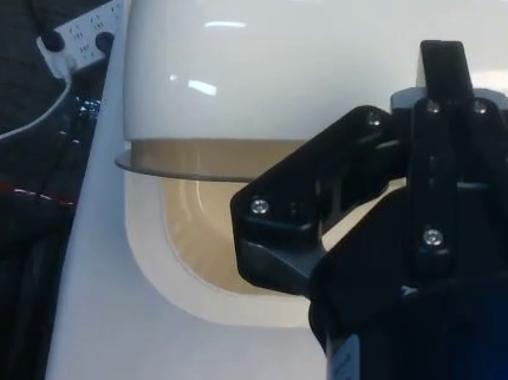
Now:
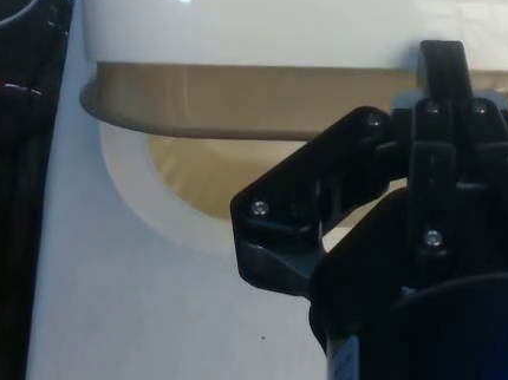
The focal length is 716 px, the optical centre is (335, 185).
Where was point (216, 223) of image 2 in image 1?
[225, 295]
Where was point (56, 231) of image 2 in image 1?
[69, 314]
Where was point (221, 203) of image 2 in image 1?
[230, 275]
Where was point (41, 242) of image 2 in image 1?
[55, 325]
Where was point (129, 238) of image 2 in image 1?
[138, 321]
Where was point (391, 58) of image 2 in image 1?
hidden
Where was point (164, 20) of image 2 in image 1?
[195, 103]
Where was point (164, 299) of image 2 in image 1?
out of view
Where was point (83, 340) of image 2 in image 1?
out of view
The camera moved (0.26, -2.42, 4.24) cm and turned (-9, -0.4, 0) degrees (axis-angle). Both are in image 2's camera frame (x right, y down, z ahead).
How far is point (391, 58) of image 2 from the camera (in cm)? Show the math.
Same point in image 1: hidden, so can't triangulate
Estimated depth ≈ 26.0 cm
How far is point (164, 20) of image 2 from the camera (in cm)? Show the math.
Same point in image 1: (195, 103)
Lens distortion: small
With the camera's turn undone = (195, 103) rotated by (9, 0.4, 0) degrees = (196, -14)
Parallax in y = -14 - 20 = -34 px
Pixels from centre = -14 - 185 = -199 px
Depth = (focal length * move down - pixels from centre * move ahead) / parallax = (716 * (-2.42) - (-199) * 4.24) / (-34) = (-1732.72 - (-843.76)) / (-34) = -888.96 / (-34) = 26.1 cm
